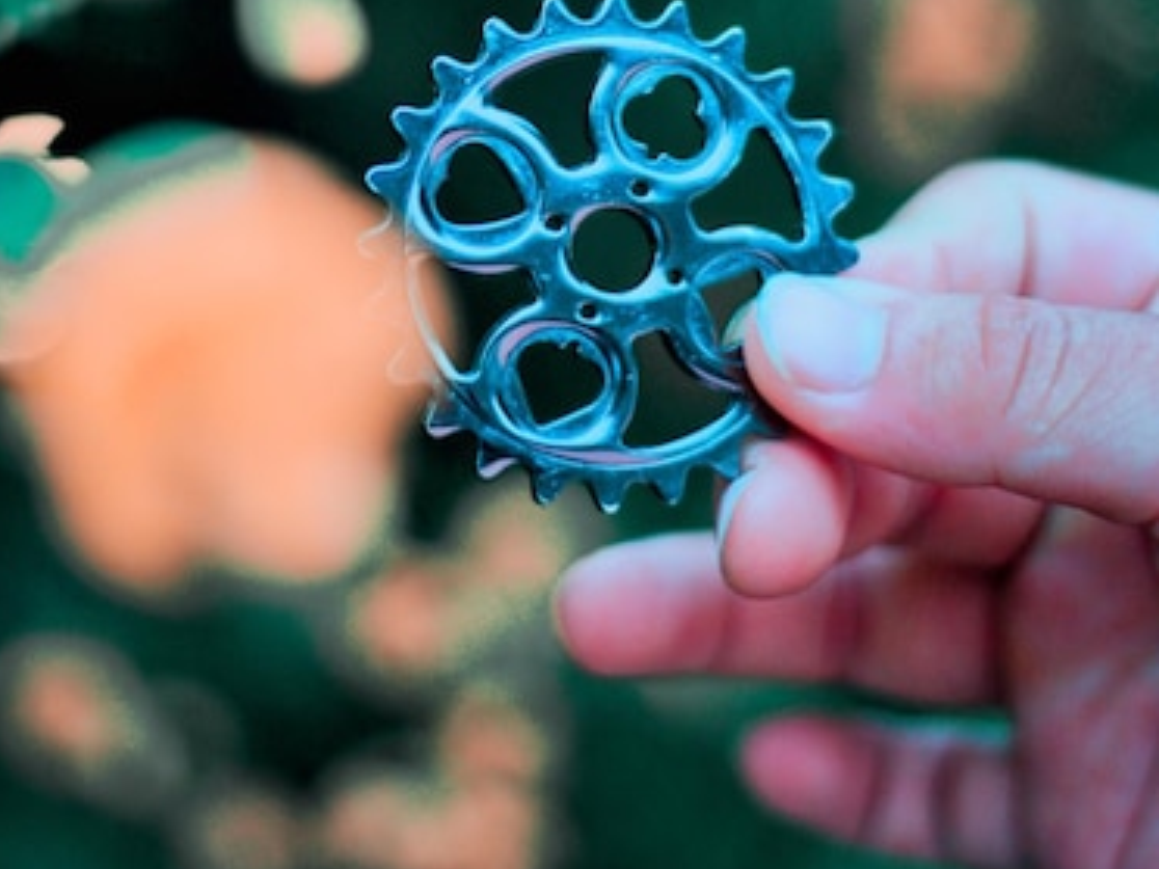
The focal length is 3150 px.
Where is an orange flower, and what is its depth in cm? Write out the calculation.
Position in the image: (219, 369)
Endpoints: (194, 571), (241, 138)
Span in the image = sqrt((241 - 194)**2 + (571 - 138)**2) = 436 px
Physical span ~ 5.9 cm
Depth = focal length * physical span / span in the image = 3150 * 5.9 / 436 = 42.6 cm
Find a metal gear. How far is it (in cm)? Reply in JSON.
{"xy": [584, 197], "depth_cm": 32.9}
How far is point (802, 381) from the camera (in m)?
0.325
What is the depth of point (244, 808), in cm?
45.0
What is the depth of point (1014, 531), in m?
0.387
